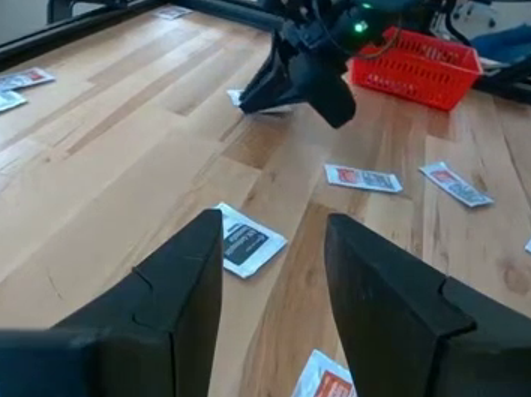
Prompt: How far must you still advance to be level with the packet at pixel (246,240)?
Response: Around 19.2 cm.

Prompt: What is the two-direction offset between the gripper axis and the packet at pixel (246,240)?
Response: Left 0.6 cm / down 11.0 cm.

